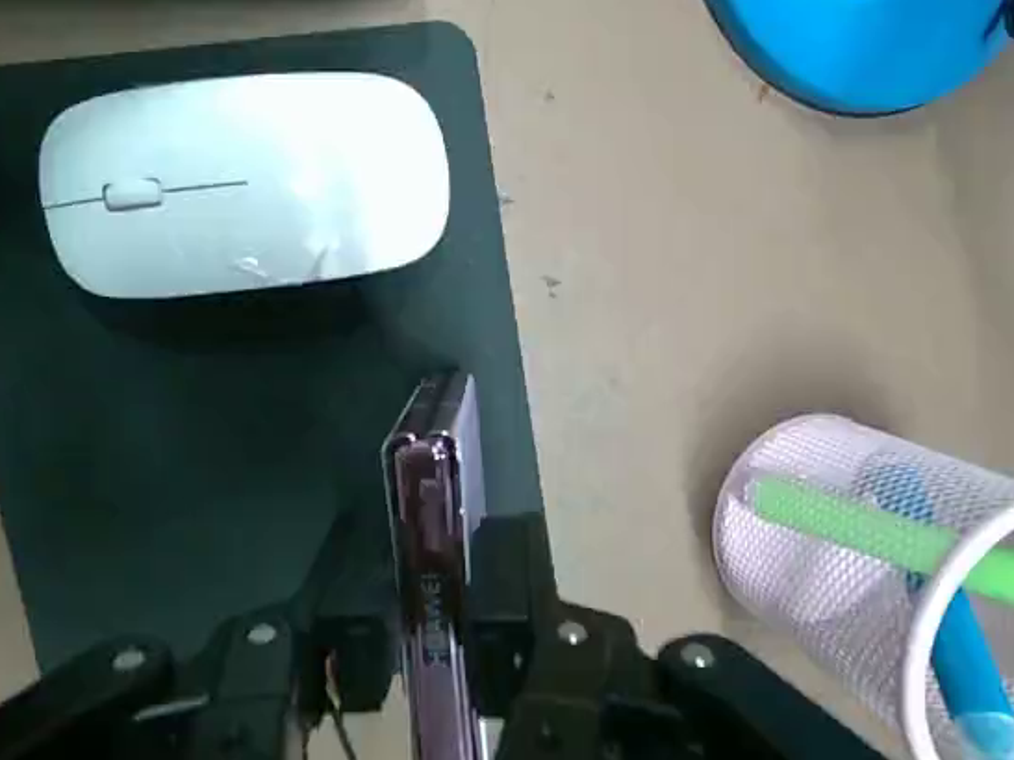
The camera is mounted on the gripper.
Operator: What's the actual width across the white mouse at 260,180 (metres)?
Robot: about 0.056 metres
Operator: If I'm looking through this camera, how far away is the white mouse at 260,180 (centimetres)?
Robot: about 19.3 centimetres
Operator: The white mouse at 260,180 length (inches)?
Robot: about 4.4 inches
